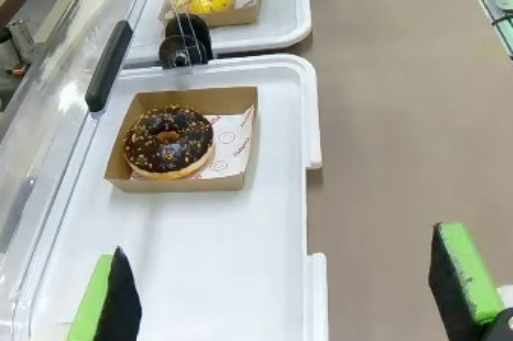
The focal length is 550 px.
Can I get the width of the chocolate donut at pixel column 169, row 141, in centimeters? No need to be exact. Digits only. 9
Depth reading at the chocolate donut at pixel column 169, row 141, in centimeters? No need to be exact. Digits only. 55
